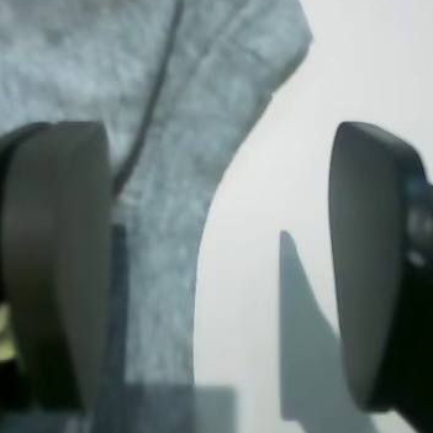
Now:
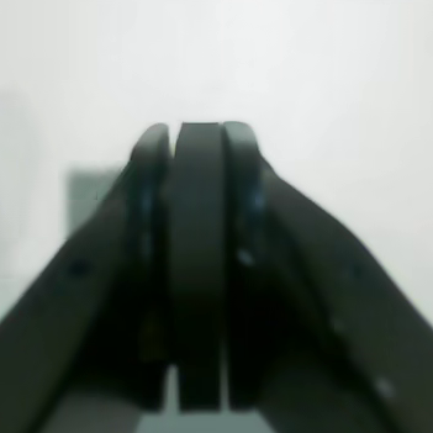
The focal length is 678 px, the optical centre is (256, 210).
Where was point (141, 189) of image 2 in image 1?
on the gripper
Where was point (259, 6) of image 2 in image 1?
out of view
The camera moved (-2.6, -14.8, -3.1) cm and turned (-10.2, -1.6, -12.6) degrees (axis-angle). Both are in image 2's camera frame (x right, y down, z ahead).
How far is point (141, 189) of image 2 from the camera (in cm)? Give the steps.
Same point in image 1: it moves with the camera, so can't triangulate
Depth ≈ 9.6 cm
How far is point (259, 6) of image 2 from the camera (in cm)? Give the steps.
Same point in image 1: out of view, so can't triangulate
Depth ≈ 19.0 cm
